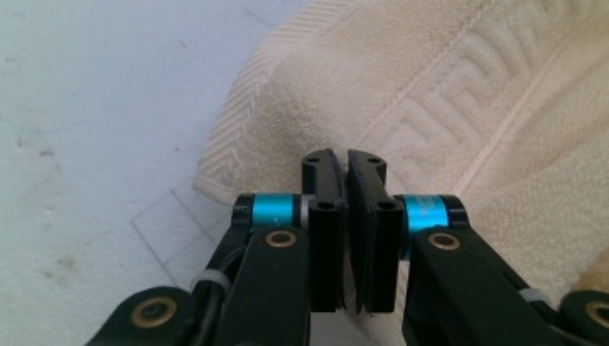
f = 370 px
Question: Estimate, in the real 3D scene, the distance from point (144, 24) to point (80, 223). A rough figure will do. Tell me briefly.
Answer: Best guess: 12 cm.

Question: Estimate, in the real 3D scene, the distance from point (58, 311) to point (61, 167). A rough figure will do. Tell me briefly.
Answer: Best guess: 6 cm.

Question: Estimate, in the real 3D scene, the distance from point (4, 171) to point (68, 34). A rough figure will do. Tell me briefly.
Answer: Best guess: 8 cm.

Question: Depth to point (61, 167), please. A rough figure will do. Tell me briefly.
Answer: 16 cm or so.

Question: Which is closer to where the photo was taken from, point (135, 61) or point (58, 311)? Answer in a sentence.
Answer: Point (58, 311) is in front.

